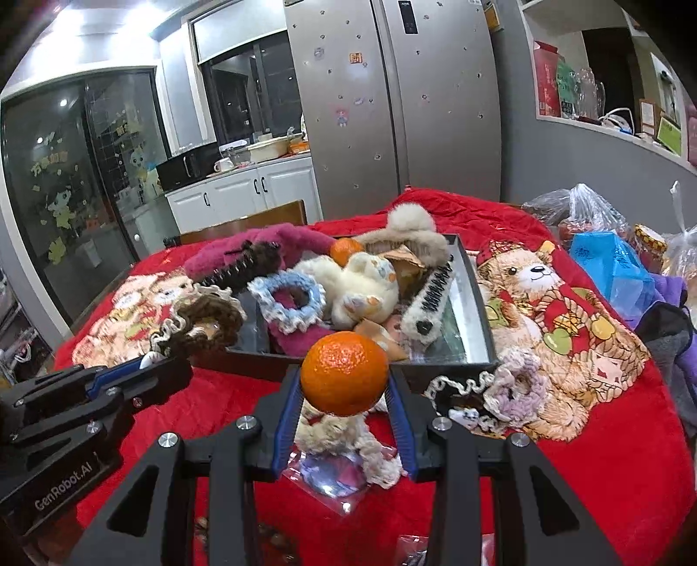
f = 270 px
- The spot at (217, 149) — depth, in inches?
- 67.2 inches
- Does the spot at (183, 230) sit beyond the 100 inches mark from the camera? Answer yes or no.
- No
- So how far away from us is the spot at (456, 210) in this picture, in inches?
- 16.9 inches
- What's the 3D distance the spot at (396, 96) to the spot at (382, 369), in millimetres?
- 1196 millimetres
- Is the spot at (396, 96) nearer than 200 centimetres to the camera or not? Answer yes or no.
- Yes
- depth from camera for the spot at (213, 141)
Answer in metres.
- 1.675 metres
